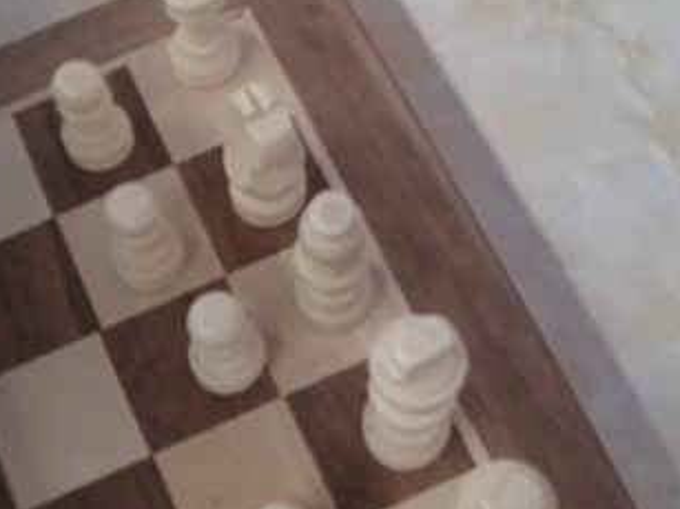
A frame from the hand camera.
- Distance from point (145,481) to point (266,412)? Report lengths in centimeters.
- 2.9 cm.
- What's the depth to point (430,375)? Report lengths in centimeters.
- 18.5 cm.
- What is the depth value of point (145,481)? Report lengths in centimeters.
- 22.6 cm.
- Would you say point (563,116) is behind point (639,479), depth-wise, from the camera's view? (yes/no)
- Yes.
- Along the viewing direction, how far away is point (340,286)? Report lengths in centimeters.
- 21.7 cm.
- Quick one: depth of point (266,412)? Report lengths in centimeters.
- 23.2 cm.
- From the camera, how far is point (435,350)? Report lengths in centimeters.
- 17.9 cm.
